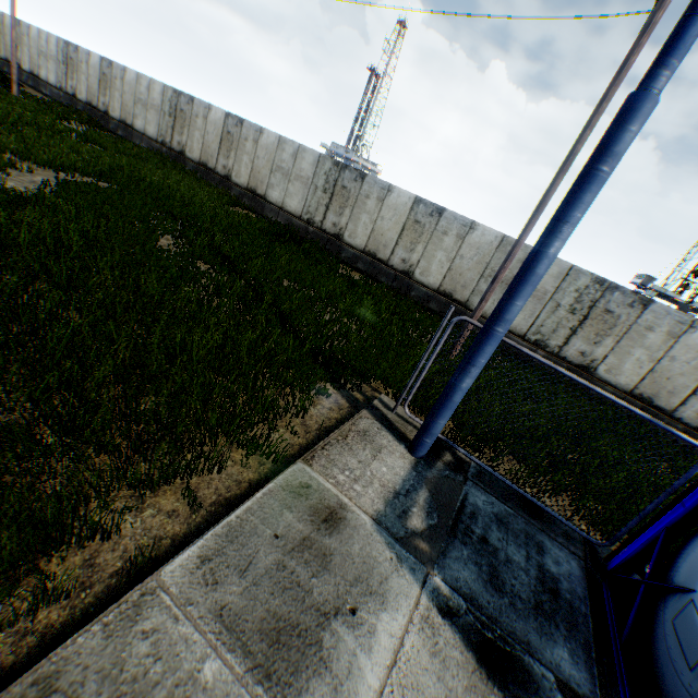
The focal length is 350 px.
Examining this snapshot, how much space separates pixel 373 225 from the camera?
14.7 metres

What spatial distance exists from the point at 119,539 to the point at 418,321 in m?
10.6

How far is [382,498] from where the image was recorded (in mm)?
4535

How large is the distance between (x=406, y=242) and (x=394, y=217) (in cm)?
114

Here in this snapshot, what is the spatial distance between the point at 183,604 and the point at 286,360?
164 inches

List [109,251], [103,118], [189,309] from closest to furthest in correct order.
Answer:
[189,309] → [109,251] → [103,118]

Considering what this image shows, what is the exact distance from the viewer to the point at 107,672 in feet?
7.60

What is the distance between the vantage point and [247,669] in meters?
2.60

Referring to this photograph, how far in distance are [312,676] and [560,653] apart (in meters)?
2.75

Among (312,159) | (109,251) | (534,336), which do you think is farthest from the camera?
(312,159)

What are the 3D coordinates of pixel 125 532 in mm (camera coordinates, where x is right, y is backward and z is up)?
(-2062, -3227, -1699)

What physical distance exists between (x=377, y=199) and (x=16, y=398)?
13.5 meters

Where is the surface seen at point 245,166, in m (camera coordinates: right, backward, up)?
(-5.11, -17.31, 9.06)

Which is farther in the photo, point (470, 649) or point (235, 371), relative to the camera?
point (235, 371)

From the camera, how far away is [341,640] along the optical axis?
9.82 ft

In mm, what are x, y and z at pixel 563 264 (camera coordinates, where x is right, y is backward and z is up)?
(7225, -11766, 2849)

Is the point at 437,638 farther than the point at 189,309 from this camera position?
No

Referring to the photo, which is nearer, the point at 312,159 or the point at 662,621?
the point at 662,621

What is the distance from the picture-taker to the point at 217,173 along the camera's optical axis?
18.3 meters

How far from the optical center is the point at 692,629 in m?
3.28

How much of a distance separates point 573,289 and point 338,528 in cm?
1171

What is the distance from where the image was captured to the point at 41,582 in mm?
2543

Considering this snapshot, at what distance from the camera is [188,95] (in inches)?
715
